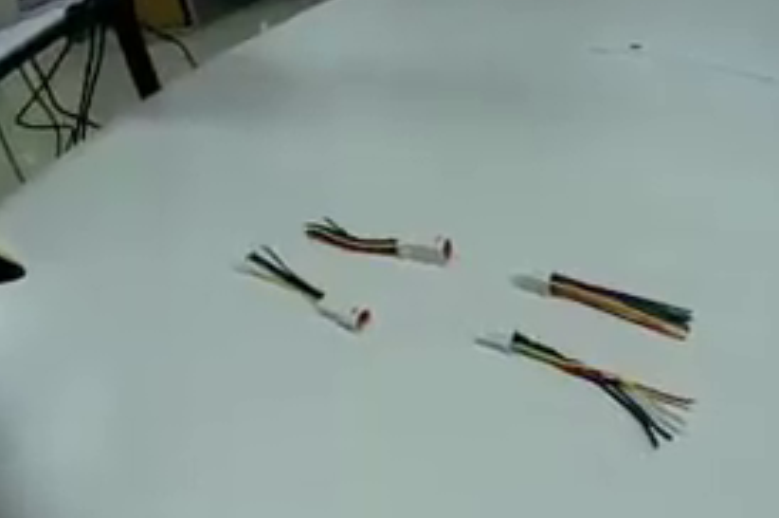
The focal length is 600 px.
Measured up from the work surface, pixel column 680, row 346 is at zero centimetres.
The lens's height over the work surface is nineteen centimetres.
